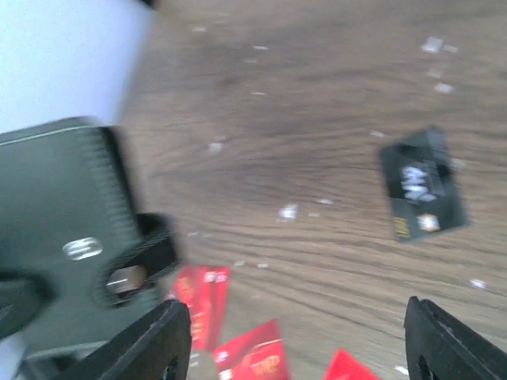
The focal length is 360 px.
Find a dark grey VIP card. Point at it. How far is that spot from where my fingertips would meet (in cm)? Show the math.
Where the fingertips would meet: pixel (297, 320), depth ≈ 9.5 cm
Dark grey VIP card: pixel (424, 194), depth ≈ 27.3 cm
Ahead = object depth - fingertip depth = 27.3 - 9.5 = 17.8 cm
Right of the fingertips ≈ 9.9 cm
Down from the fingertips ≈ -3.1 cm
Distance = √(ahead² + right² + down²) = √(17.8² + 9.9² + (-3.1)²) = 20.6 cm
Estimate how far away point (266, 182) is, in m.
0.38
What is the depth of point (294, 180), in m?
0.36
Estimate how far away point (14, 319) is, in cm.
15.4
